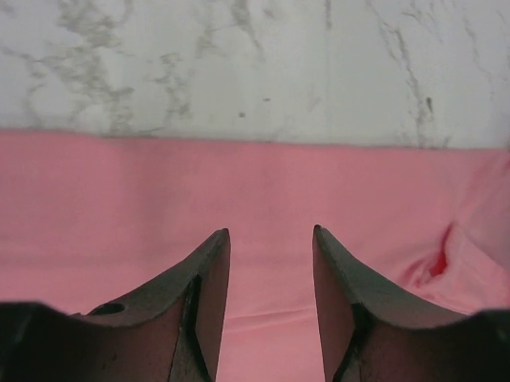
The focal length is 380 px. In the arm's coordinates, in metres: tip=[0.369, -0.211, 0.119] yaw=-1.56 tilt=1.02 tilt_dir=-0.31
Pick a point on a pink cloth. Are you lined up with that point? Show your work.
Pink cloth: at (74, 219)
Where the gripper would land if lowered straight down: (199, 230)
Gap right in the image ≈ -0.072 m
Gap up in the image ≈ 0.009 m
Image right, in the arm's axes = (cos(yaw), sin(yaw)) = (cos(-1.56), sin(-1.56)) = (0.011, -1.000)
Image up, in the arm's axes = (-sin(yaw), cos(yaw)) = (1.000, 0.011)
Move = gap right * image right + gap up * image up = -0.072 * (0.011, -1.000) + 0.009 * (1.000, 0.011) = (0.008, 0.072) m
Target = tip + move = (0.369, -0.211) + (0.008, 0.072) = (0.377, -0.139) m
Distance to move = sqrt(0.008^2 + 0.072^2) = 0.072 m
Lined up (within 0.02 m)? 0.072 >= 0.02, so no
